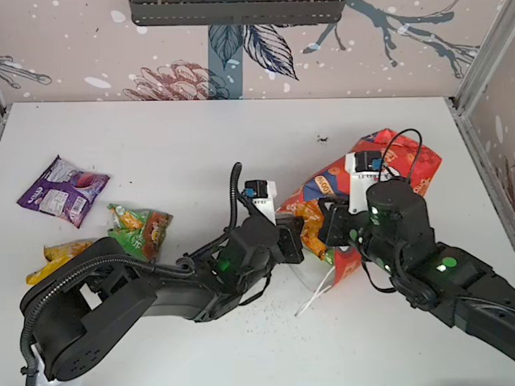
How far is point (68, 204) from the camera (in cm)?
99.7
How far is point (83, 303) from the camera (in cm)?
52.1
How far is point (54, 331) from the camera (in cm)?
48.9
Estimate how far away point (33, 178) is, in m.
1.068
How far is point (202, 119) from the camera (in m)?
1.236
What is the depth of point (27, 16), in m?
1.081
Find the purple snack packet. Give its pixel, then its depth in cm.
(62, 191), 101.5 cm
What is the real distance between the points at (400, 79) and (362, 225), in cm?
65.9
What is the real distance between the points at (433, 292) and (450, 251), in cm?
6.6
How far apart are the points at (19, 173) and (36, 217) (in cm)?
13.3
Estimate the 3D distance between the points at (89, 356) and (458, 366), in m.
0.654
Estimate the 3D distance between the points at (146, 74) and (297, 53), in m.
0.371
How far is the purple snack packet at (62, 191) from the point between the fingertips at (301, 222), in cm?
49.0
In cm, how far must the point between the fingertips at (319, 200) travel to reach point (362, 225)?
13.2
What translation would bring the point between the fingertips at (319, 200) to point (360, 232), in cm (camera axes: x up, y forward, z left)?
-3.0, -13.0, -2.6
